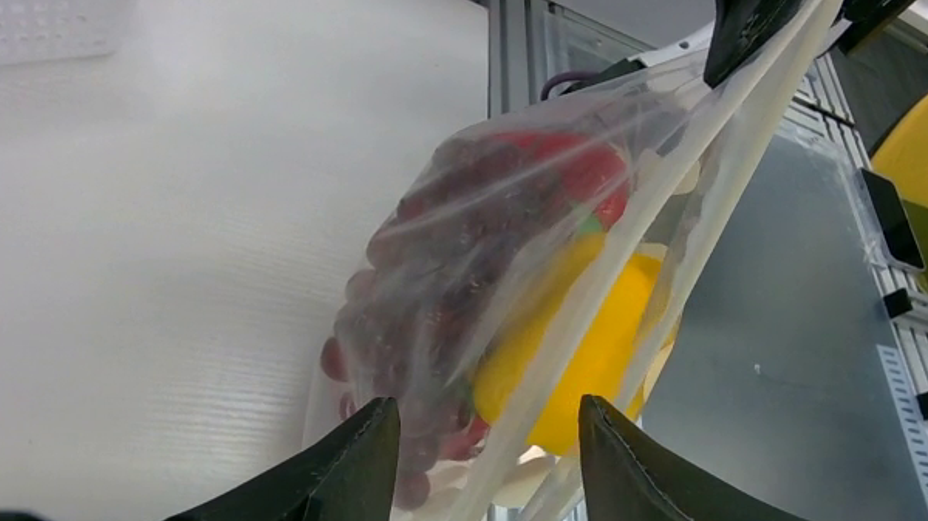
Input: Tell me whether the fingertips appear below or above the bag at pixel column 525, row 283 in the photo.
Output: Below
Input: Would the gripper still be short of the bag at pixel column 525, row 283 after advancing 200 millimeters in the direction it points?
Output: No
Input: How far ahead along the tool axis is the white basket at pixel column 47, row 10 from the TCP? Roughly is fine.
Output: 270 millimeters
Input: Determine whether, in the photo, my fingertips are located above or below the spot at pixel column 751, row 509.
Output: Above
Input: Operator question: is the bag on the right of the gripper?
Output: Yes
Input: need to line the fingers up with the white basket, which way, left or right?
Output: Left
